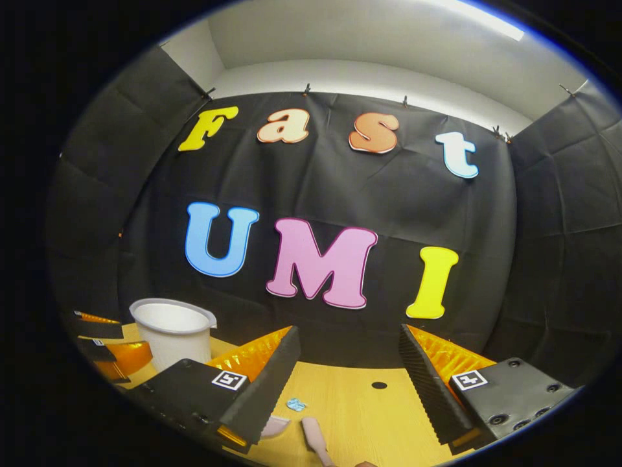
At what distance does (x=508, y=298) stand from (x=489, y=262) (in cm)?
23.9

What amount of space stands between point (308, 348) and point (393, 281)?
0.42 meters

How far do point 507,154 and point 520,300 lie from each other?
0.97m

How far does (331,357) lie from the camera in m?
0.64

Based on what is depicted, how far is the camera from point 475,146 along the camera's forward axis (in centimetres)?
75.0

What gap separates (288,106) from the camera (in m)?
0.87

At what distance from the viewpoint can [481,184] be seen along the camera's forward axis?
689 mm

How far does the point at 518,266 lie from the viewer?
22.13 inches

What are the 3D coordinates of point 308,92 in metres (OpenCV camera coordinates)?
(-0.062, -0.891, 0.913)

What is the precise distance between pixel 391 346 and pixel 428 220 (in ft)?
1.81

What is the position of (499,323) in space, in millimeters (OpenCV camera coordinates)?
(815, 466, 546)

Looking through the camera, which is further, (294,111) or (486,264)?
(294,111)

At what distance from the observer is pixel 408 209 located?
0.68 m

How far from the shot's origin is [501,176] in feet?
2.27

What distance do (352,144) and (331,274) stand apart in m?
0.57

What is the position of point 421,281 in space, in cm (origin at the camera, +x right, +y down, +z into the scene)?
(38.2, 19.1, 63.4)

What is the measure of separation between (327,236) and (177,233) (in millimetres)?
608

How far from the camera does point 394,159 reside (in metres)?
0.73

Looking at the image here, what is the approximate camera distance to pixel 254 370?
8.1cm
